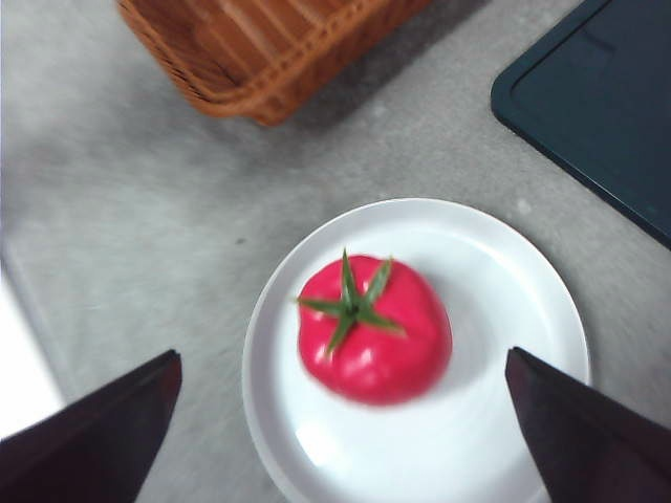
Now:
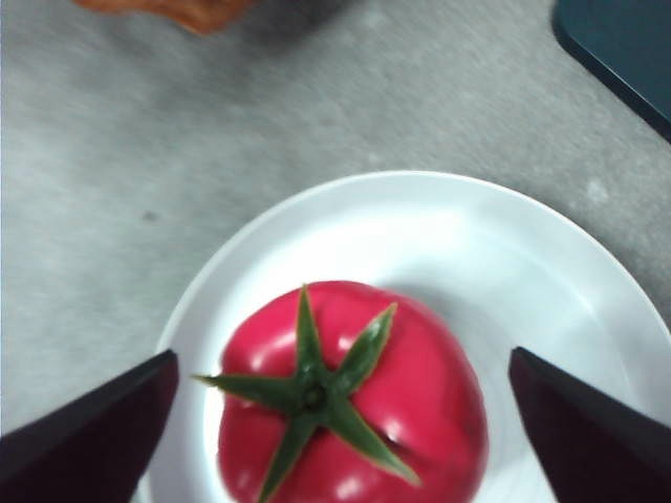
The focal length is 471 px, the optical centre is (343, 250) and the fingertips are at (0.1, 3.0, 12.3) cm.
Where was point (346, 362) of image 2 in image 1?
[368, 290]
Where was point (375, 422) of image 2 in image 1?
[386, 318]
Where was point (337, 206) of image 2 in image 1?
[360, 223]
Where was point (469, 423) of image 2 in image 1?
[434, 318]
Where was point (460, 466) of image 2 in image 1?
[432, 337]
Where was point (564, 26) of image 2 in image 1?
[497, 107]
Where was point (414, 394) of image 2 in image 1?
[406, 305]
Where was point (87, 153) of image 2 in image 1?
[198, 204]
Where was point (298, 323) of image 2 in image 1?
[342, 273]
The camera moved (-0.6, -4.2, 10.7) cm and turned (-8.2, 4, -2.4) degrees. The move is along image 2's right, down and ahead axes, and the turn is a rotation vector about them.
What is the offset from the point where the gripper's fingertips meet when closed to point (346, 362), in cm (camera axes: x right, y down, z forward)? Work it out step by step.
Same point in image 1: (368, 290)
Lens distortion: small
Without the rotation = (368, 290) rotated by (8.2, -4, 2.4) degrees = (335, 223)
Parallax in y = 223 - 362 = -139 px
Pixels from centre = 223 - 250 = -27 px
Depth = (focal length · move down - pixels from centre · move ahead) / parallax = (471 · (-4.2) - (-27) · 10.7) / (-139) = (-1978.2 - (-288.9)) / (-139) = -1689.3 / (-139) = 12.2 cm
Right of the camera = (x - centre x) · depth / focal length = (346 - 343) · 12.2 / 471 = 0.1 cm
Down from the camera = (y - centre y) · depth / focal length = (362 - 250) · 12.2 / 471 = 2.9 cm
From the fingertips = (right, down, depth) - fingertips = (0.1, 2.9, 12.2) - (0.1, 3.0, 12.3) = (0.0, -0.1, -0.1) cm
If I closed now, would that point be between the fingertips? yes
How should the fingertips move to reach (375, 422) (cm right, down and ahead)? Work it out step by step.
Same point in image 1: (386, 318)
Lens distortion: small
Without the rotation = (386, 318) rotated by (8.2, -4, 2.4) degrees = (351, 251)
Parallax in y = 251 - 422 = -171 px
Pixels from centre = 251 - 250 = 1 px
Depth = (focal length · move down - pixels from centre · move ahead) / parallax = (471 · (-4.2) - 1 · 10.7) / (-171) = (-1978.2 - 10.7) / (-171) = -1988.9 / (-171) = 11.6 cm
Right of the camera = (x - centre x) · depth / focal length = (375 - 343) · 11.6 / 471 = 0.8 cm
Down from the camera = (y - centre y) · depth / focal length = (422 - 250) · 11.6 / 471 = 4.2 cm
From the fingertips = (right, down, depth) - fingertips = (0.8, 4.2, 11.6) - (0.1, 3.0, 12.3) = (0.7, 1.2, -0.7) cm
If I closed now, would that point be between the fingertips? yes
